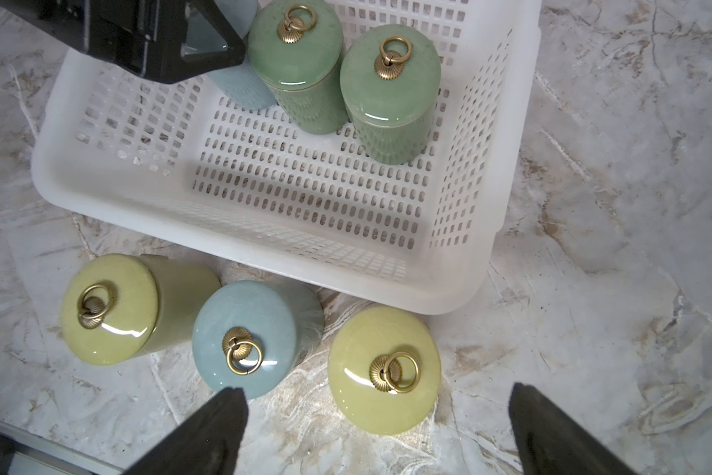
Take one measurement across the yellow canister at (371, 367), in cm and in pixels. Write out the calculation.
Physical size ≈ 7.8 cm
Edges: (328, 357), (440, 385)
Apparent size = √((440 − 328)² + (385 − 357)²) = 115 px
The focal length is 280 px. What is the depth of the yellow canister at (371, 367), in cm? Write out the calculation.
Depth = focal length × physical size ÷ apparent size = 280 × 7.8 ÷ 115 = 19.0 cm
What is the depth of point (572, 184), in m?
0.287
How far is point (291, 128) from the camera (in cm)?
31.3
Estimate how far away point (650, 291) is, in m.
0.269
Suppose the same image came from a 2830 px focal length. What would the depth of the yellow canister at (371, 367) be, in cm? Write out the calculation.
Depth = focal length × physical size ÷ apparent size = 2830 × 7.8 ÷ 115 = 191.9 cm
